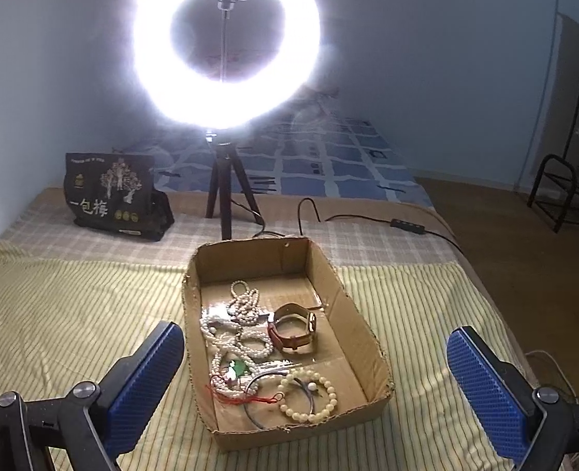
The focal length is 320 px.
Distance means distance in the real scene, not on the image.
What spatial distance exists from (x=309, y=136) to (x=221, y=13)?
2.806 ft

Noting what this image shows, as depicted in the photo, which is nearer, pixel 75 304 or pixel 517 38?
pixel 75 304

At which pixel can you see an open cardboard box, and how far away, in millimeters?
(334, 311), 376 millimeters

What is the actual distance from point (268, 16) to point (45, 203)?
2.141 ft

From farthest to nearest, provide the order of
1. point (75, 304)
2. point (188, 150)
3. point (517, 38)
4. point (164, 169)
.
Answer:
point (517, 38)
point (188, 150)
point (164, 169)
point (75, 304)

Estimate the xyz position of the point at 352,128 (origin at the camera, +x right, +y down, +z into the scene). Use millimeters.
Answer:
(292, -499, 1412)

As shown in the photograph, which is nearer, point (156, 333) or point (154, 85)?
point (156, 333)

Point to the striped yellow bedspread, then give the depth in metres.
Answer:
[52,316], 0.352 metres

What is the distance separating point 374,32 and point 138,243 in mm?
1557

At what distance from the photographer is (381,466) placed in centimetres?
23.2

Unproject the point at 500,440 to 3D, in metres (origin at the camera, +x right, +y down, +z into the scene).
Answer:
(0.056, 0.057, 0.060)

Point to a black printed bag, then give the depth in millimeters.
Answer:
[116, 197], 507 millimeters

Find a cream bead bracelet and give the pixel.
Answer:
(308,397)

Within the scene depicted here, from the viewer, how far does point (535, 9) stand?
44.19 inches

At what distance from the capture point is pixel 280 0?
35.0 cm

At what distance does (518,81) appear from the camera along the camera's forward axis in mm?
1411

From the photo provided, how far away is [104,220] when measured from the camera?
523 mm

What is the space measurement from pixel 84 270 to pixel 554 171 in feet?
7.790

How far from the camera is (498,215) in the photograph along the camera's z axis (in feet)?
4.842

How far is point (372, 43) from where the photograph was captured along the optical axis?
1.430m

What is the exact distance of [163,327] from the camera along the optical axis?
0.343 ft

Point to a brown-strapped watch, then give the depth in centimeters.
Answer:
(295,327), 38.1 centimeters

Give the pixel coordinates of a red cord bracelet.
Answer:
(240, 401)
